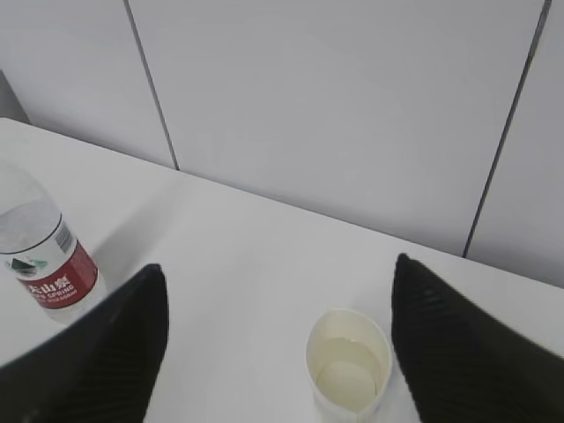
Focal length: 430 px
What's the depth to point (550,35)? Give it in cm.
31.8
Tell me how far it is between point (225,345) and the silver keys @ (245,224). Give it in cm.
not in this picture
